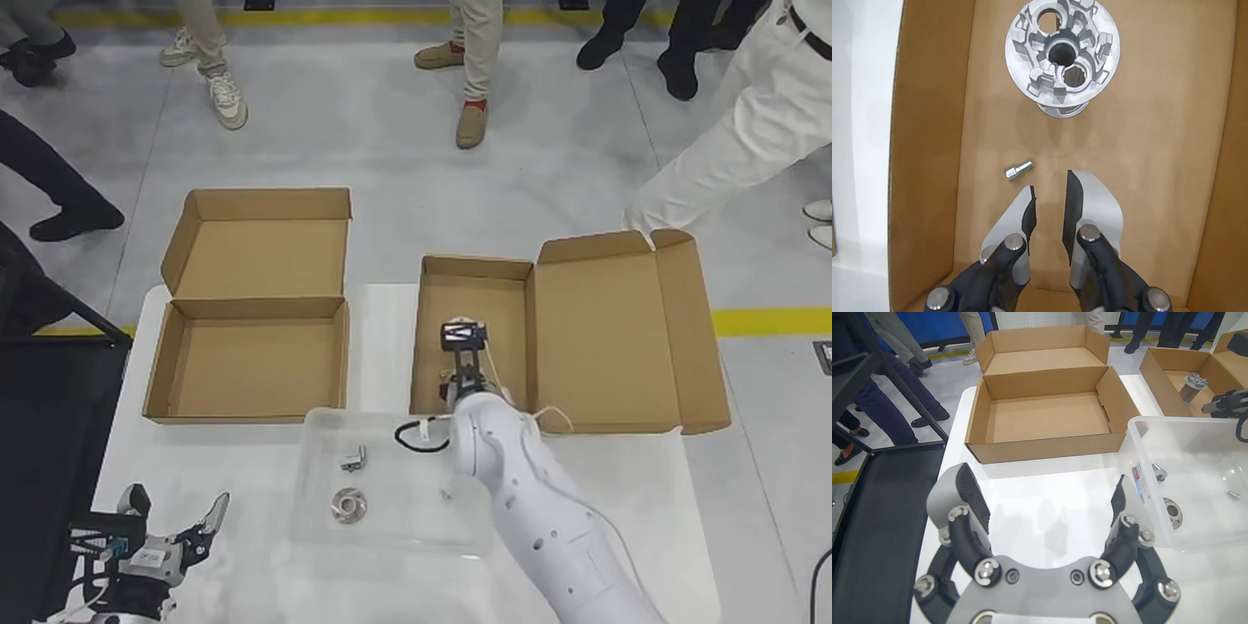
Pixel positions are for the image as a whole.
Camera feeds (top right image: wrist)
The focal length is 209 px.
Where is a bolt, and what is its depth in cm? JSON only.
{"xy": [1019, 171], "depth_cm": 16.4}
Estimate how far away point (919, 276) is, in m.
0.14
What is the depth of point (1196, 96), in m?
0.17
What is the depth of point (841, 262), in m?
0.19
